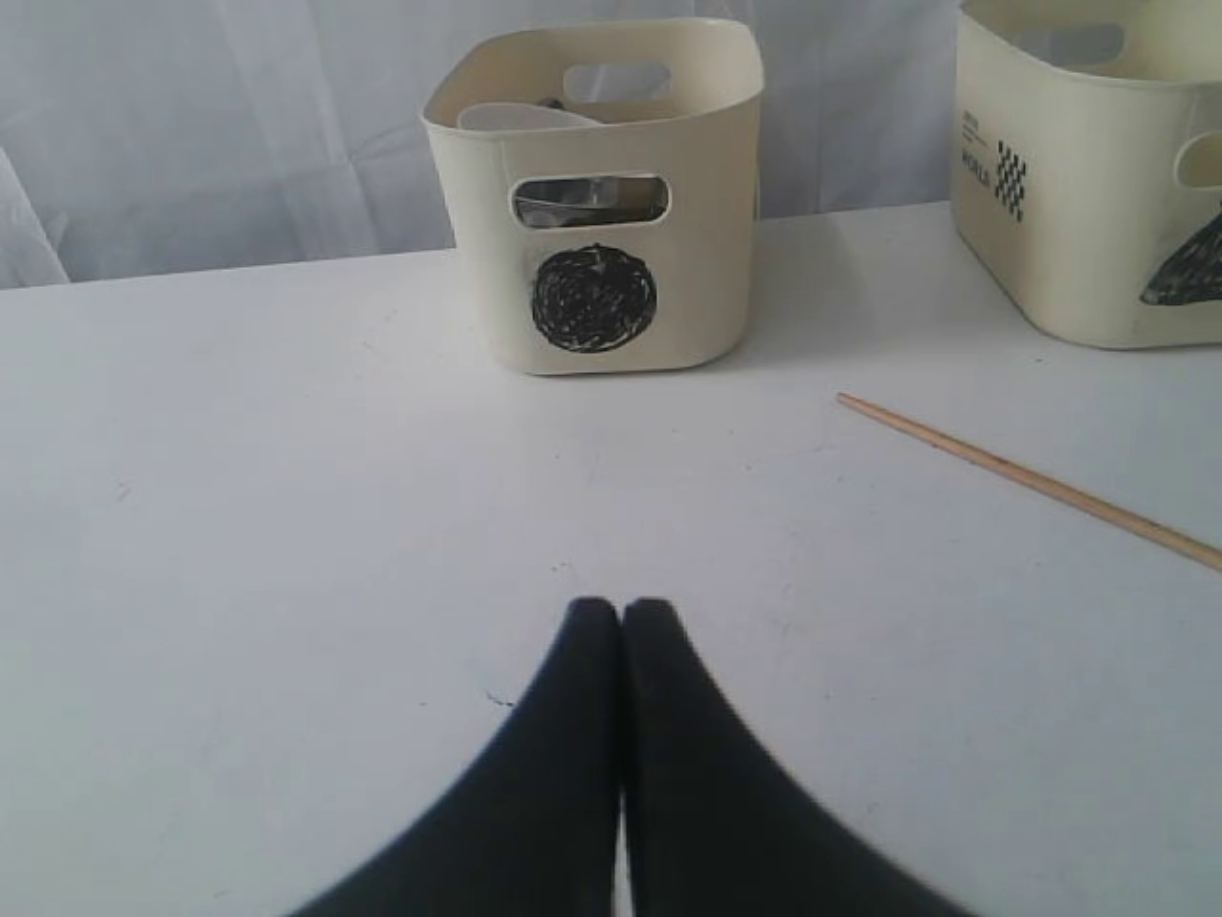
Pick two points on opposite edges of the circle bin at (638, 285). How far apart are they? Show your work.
Physical span ≈ 15.7 cm
Edges: (447, 204), (754, 190)
Span in pixels = √((754 - 447)² + (204 - 190)²) = 307 px
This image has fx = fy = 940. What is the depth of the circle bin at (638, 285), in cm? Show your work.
Distance from the camera = focal length × physical span / span in pixels = 940 × 15.7 / 307 = 48.1 cm
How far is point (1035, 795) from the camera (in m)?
0.285
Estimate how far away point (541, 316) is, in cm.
50.2
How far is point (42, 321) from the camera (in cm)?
66.8
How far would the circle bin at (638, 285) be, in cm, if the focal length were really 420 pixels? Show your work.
Distance from the camera = focal length × physical span / span in pixels = 420 × 15.7 / 307 = 21.5 cm
